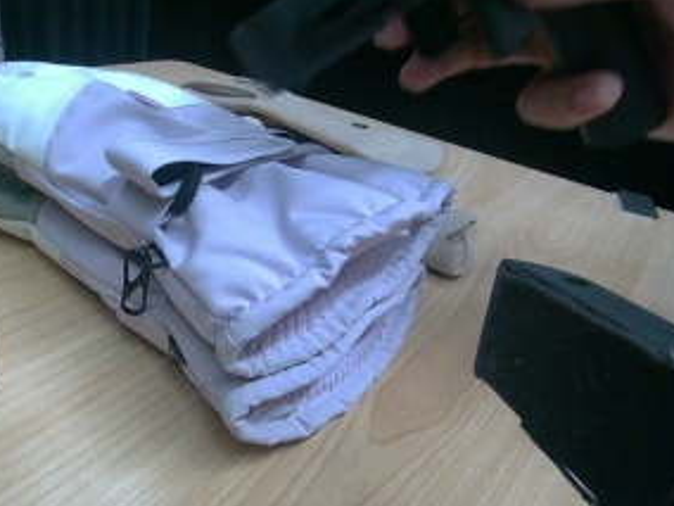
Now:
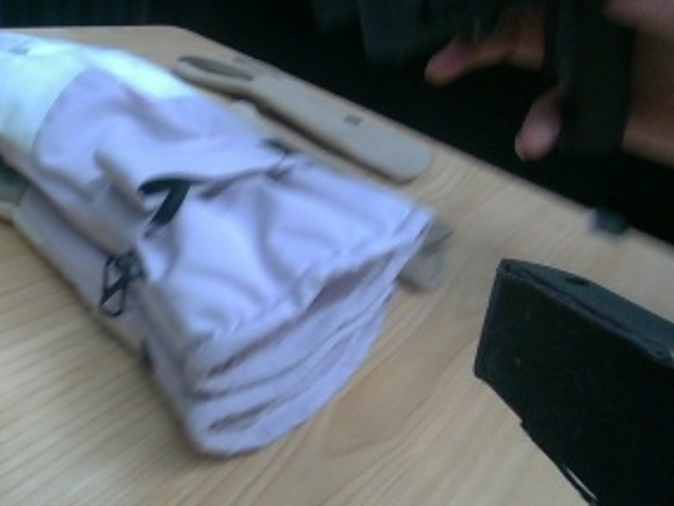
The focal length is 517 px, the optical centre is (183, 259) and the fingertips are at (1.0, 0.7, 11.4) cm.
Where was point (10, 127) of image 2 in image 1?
[21, 141]
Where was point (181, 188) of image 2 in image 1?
[194, 176]
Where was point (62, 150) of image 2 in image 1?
[74, 157]
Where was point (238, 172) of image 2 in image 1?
[251, 159]
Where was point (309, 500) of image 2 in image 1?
[361, 489]
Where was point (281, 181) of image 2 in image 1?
[295, 165]
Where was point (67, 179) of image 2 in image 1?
[81, 184]
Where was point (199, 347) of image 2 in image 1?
[229, 322]
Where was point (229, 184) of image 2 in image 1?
[242, 171]
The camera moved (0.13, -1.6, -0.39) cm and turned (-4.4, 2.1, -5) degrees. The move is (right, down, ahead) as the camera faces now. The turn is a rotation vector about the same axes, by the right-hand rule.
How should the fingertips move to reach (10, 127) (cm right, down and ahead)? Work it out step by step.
Same point in image 1: (21, 141)
Lens distortion: small
Corrected for the turn = (21, 141) rotated by (4.4, -2.1, 5) degrees = (9, 82)
Parallax in y = 82 - 127 = -45 px
Pixels from centre = 82 - 259 = -177 px
Depth = (focal length * move down - pixels from centre * move ahead) / parallax = (517 * (-1.6) - (-177) * (-0.39)) / (-45) = (-827.2 - 69.03) / (-45) = -896.23 / (-45) = 19.9 cm
Right of the camera = (x - centre x) * depth / focal length = (10 - 183) * 19.9 / 517 = -6.7 cm
Down from the camera = (y - centre y) * depth / focal length = (127 - 259) * 19.9 / 517 = -5.1 cm
From the fingertips = (right, down, depth) - fingertips = (-6.7, -5.1, 19.9) - (1.0, 0.7, 11.4) = (-7.7, -5.8, 8.5) cm
If I closed now, would that point be between the fingertips? no
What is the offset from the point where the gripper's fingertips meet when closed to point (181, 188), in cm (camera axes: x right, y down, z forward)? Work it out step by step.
Same point in image 1: (194, 176)
Lens distortion: small
Corrected for the turn = (194, 176) rotated by (4.4, -2.1, 5) degrees = (184, 135)
Parallax in y = 135 - 188 = -53 px
Pixels from centre = 135 - 259 = -124 px
Depth = (focal length * move down - pixels from centre * move ahead) / parallax = (517 * (-1.6) - (-124) * (-0.39)) / (-53) = (-827.2 - 48.36) / (-53) = -875.56 / (-53) = 16.5 cm
Right of the camera = (x - centre x) * depth / focal length = (181 - 183) * 16.5 / 517 = -0.1 cm
Down from the camera = (y - centre y) * depth / focal length = (188 - 259) * 16.5 / 517 = -2.3 cm
From the fingertips = (right, down, depth) - fingertips = (-0.1, -2.3, 16.5) - (1.0, 0.7, 11.4) = (-1.1, -3.0, 5.1) cm
If I closed now, would that point be between the fingertips? no
